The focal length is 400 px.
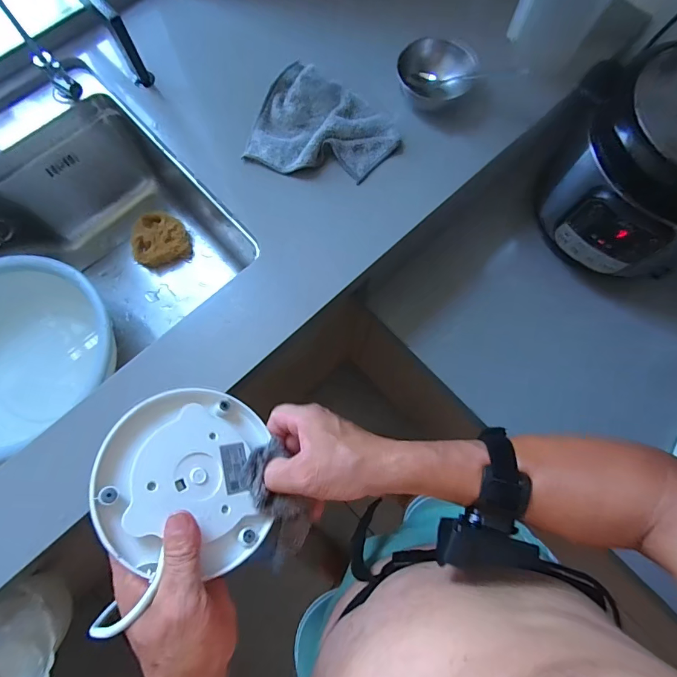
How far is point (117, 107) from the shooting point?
2.094 ft

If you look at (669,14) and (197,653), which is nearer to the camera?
(197,653)

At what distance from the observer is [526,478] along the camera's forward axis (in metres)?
0.312

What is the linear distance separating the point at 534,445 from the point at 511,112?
0.602 meters

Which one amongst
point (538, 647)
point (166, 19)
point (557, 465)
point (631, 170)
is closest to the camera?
point (538, 647)

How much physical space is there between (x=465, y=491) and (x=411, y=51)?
58.7cm

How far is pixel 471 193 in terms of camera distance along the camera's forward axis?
70.2cm

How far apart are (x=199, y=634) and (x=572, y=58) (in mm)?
862

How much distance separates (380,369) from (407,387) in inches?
3.92

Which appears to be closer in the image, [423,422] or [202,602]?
[202,602]

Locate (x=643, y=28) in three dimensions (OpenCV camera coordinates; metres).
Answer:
(0.471, -0.479, 0.614)

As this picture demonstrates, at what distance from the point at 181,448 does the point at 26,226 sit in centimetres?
64.6

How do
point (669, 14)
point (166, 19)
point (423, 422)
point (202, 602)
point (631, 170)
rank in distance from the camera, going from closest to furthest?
point (202, 602) → point (631, 170) → point (669, 14) → point (166, 19) → point (423, 422)

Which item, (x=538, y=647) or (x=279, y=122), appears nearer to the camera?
(x=538, y=647)

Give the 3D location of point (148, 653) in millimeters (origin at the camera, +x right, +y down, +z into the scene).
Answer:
(-124, 206, 260)

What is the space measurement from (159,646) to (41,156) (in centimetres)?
71.3

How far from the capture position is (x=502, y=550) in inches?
12.86

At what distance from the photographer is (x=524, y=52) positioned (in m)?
0.621

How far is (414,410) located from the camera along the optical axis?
1227mm

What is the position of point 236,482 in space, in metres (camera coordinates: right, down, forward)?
(-0.086, 0.122, 0.337)

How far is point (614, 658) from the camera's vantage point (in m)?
0.220

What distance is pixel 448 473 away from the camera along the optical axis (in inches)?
12.59

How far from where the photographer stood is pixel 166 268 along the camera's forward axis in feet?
2.489
